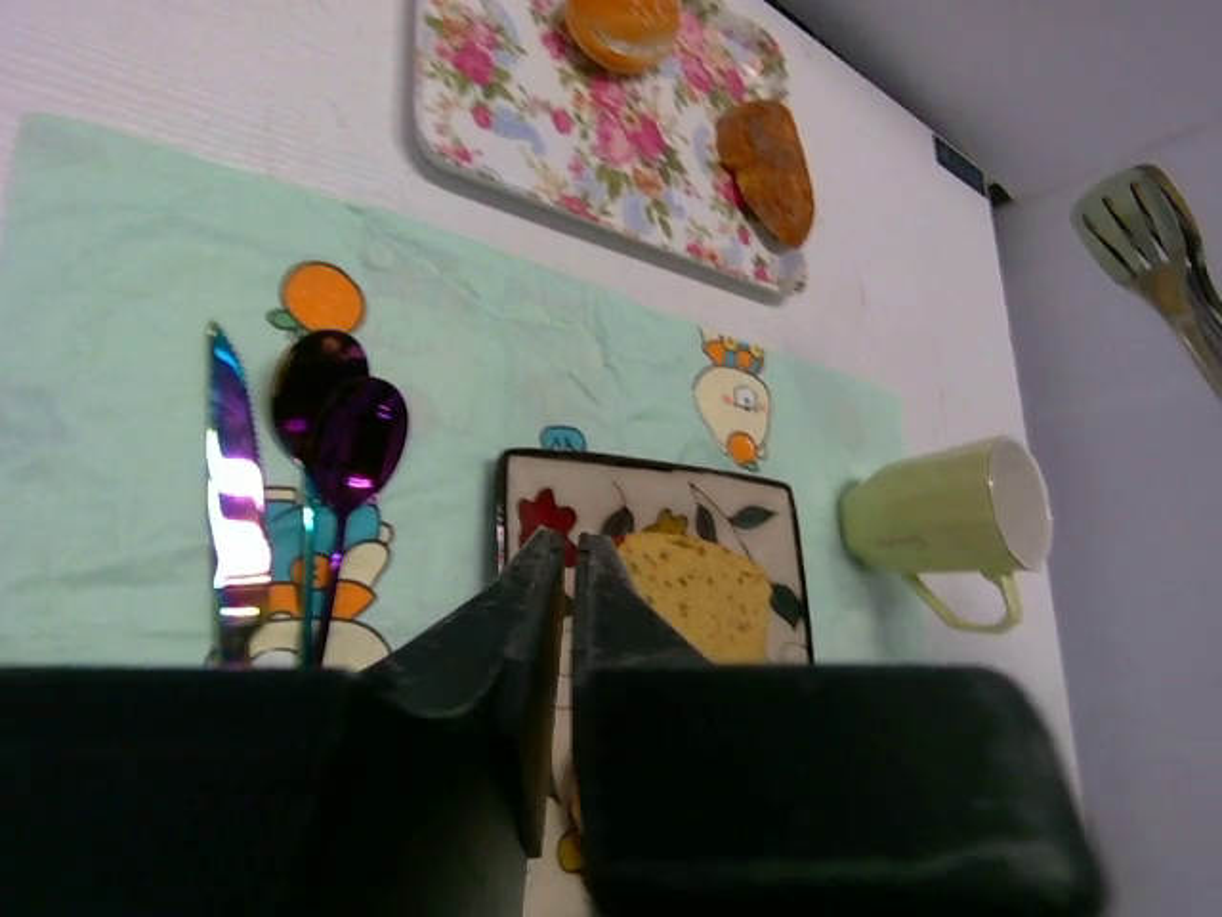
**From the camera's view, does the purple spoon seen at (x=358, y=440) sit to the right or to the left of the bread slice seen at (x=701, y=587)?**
Left.

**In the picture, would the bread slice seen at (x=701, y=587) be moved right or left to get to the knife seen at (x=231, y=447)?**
Left.

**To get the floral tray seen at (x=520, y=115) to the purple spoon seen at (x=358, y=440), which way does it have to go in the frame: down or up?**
Down.

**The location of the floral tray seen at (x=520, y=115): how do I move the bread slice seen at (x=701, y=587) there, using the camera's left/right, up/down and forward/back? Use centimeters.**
Left 9.4 centimetres, up 25.1 centimetres, forward 2.3 centimetres.

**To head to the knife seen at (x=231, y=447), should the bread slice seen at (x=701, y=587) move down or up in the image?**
Up.

